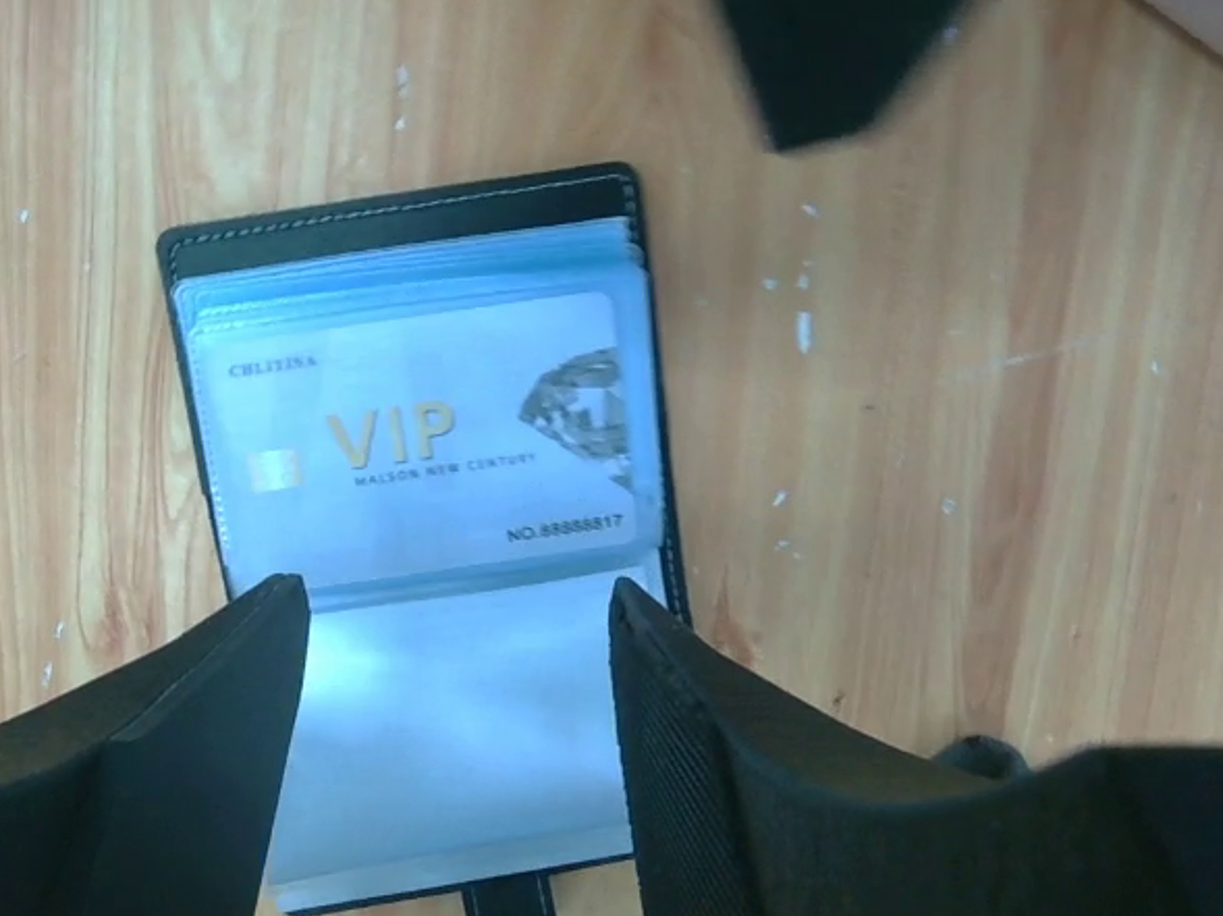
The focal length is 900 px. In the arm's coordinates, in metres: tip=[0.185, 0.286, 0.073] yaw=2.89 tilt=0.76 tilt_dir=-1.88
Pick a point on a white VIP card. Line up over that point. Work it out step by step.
White VIP card: at (416, 435)
Spot straight below the gripper: (447, 547)
Offset right in the picture ≈ -0.007 m
Offset up in the picture ≈ 0.025 m
Picture right, in the arm's axes = (cos(yaw), sin(yaw)) = (cos(2.89), sin(2.89)) = (-0.969, 0.249)
Picture up, in the arm's axes = (-sin(yaw), cos(yaw)) = (-0.249, -0.969)
Move = offset right * picture right + offset up * picture up = -0.007 * (-0.969, 0.249) + 0.025 * (-0.249, -0.969) = (0.001, -0.026) m
Goal = tip + move = (0.185, 0.286) + (0.001, -0.026) = (0.186, 0.260) m
Length of the move = sqrt(0.001^2 + (-0.026)^2) = 0.026 m
Lined up already (within 0.02 m)? 0.026 >= 0.02, so no
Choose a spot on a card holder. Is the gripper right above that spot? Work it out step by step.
Card holder: at (445, 304)
Spot straight below the gripper: (447, 547)
Offset right in the picture ≈ -0.001 m
Offset up in the picture ≈ 0.051 m
Picture right, in the arm's axes = (cos(yaw), sin(yaw)) = (cos(2.89), sin(2.89)) = (-0.969, 0.249)
Picture up, in the arm's axes = (-sin(yaw), cos(yaw)) = (-0.249, -0.969)
Move = offset right * picture right + offset up * picture up = -0.001 * (-0.969, 0.249) + 0.051 * (-0.249, -0.969) = (-0.012, -0.050) m
Goal = tip + move = (0.185, 0.286) + (-0.012, -0.050) = (0.173, 0.236) m
Length of the move = sqrt((-0.012)^2 + (-0.050)^2) = 0.051 m
Lined up (within 0.02 m)? 0.051 >= 0.02, so no
